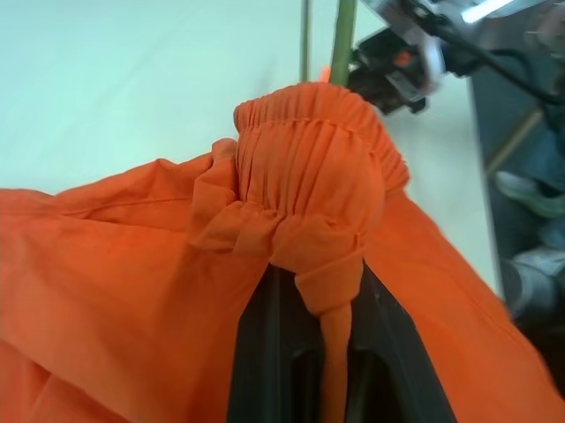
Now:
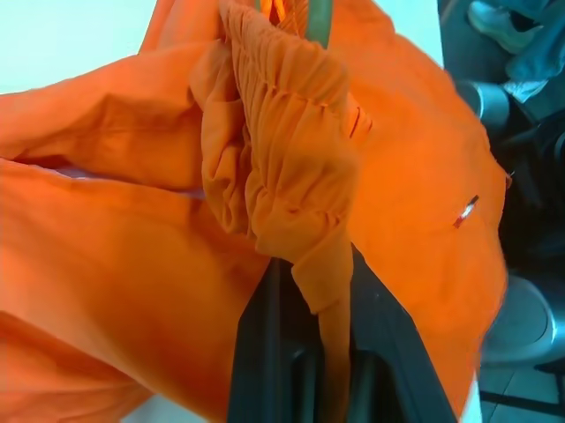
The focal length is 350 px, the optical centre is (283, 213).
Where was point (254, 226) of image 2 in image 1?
moved
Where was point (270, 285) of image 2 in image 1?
on the gripper
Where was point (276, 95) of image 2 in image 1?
moved
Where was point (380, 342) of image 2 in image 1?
on the gripper
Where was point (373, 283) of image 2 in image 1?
on the gripper
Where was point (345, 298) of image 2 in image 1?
moved
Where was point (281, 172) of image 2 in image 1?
moved
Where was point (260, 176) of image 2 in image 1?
moved
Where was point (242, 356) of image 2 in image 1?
on the gripper
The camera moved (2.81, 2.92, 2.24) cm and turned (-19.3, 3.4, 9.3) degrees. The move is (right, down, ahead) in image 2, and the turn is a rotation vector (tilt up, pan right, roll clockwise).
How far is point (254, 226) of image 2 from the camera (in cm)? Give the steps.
Match in image 1: it moved, so can't triangulate
Depth by eye: about 6.8 cm
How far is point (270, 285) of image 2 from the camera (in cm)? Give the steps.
Match in image 1: it moves with the camera, so can't triangulate
Depth by eye: about 6.5 cm
